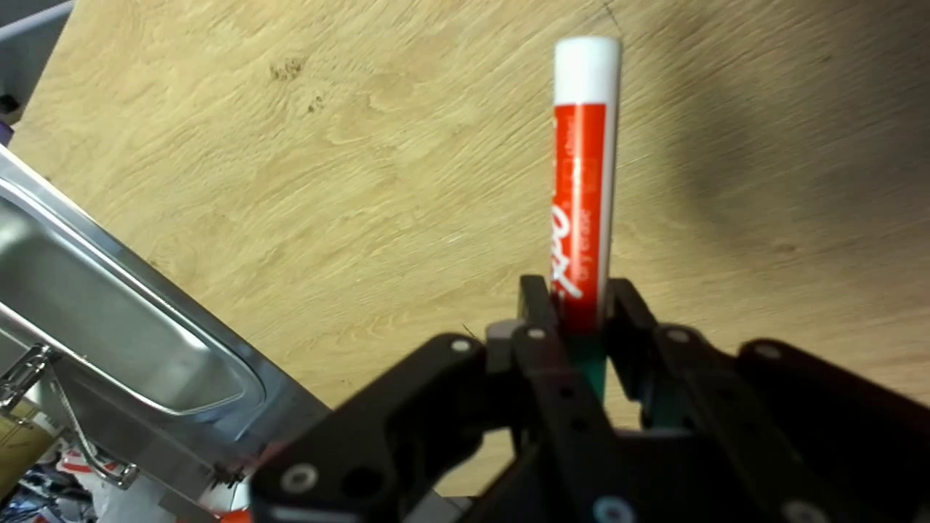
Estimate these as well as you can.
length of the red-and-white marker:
80 mm.
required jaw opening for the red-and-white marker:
15 mm.
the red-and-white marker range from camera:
132 mm.
